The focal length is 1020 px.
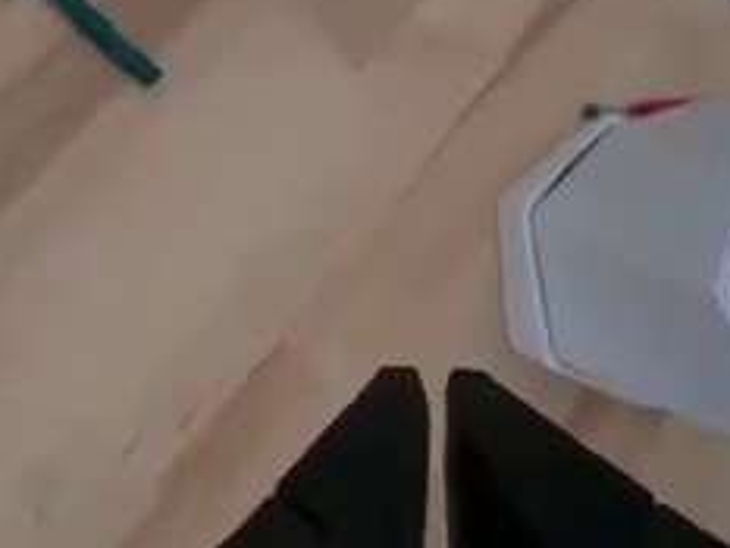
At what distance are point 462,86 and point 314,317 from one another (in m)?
0.124

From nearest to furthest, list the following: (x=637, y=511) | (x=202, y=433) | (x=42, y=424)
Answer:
(x=637, y=511), (x=42, y=424), (x=202, y=433)

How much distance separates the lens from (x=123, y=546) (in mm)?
369

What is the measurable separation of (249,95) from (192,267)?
0.234 ft

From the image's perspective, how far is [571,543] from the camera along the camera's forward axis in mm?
69

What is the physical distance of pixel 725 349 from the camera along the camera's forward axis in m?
0.344

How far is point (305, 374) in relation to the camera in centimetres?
40.7

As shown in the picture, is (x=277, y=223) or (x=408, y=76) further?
(x=408, y=76)

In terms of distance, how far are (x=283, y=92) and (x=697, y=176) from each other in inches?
6.32

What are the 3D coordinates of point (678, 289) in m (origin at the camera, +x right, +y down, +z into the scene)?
(0.107, 0.005, 0.348)

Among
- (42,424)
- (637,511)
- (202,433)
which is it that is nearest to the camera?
(637,511)

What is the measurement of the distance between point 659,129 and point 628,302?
0.073 metres

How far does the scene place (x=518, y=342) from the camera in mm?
455

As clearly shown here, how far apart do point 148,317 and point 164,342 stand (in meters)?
0.011

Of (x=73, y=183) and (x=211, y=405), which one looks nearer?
(x=73, y=183)

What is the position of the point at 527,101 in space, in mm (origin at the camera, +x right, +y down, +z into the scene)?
(74, -79, 464)

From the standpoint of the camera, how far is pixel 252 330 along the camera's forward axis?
39.5 centimetres

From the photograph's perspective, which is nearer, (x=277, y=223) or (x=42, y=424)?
(x=42, y=424)

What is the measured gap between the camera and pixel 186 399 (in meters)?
0.381

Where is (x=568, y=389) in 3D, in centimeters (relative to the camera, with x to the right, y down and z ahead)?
(9.5, 5.4, 47.5)

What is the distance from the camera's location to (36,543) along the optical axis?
35.4 cm

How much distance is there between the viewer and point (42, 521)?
0.355m

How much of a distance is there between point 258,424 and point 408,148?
0.132 m
